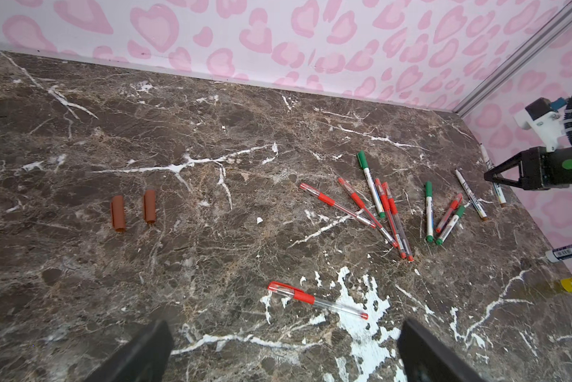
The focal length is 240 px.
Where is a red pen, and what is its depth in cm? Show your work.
Position in the image: (282, 289)
Edge pixels: (268, 284), (368, 317)
Apparent span = √((368 - 268)² + (317 - 284)²) = 105 px
Physical span ≈ 14.9 cm
Depth = focal length × physical span / apparent span = 240 × 14.9 / 105 = 34.1 cm
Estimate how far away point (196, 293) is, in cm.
29.0
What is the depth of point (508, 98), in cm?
70.7
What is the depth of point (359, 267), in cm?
38.3
